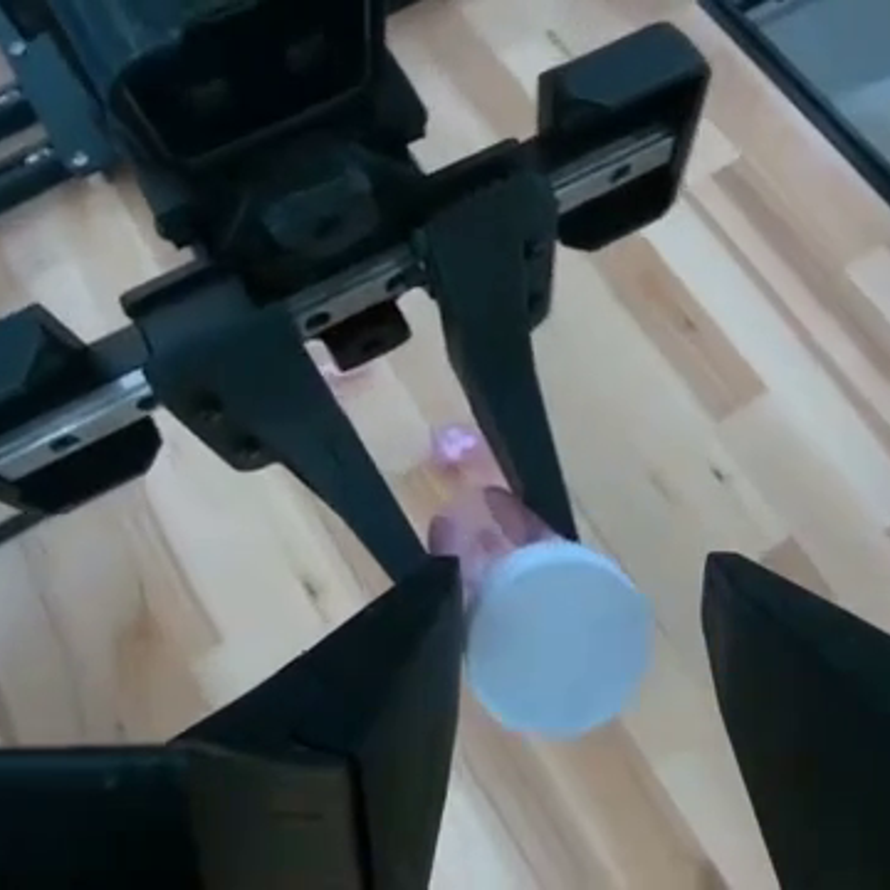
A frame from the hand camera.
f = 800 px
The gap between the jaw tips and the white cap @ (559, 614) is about 0.008 metres.
